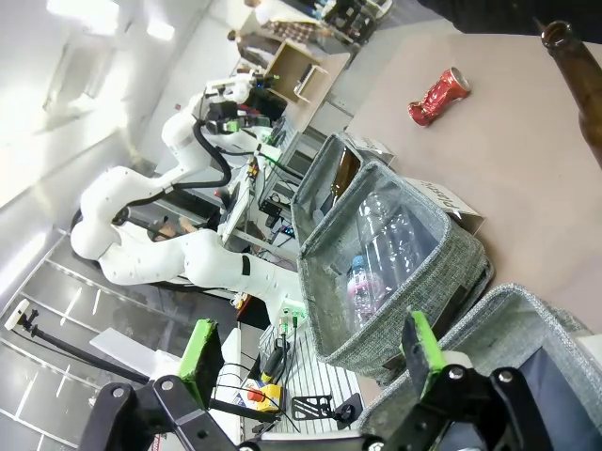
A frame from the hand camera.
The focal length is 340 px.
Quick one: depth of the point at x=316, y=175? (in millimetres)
863 millimetres
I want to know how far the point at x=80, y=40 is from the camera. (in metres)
2.305 metres
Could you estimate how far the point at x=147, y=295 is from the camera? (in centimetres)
401.7 centimetres
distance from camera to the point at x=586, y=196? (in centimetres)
26.3 centimetres
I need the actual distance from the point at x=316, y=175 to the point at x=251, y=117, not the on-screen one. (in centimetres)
23.1 centimetres
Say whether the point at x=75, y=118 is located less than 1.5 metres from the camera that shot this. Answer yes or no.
no
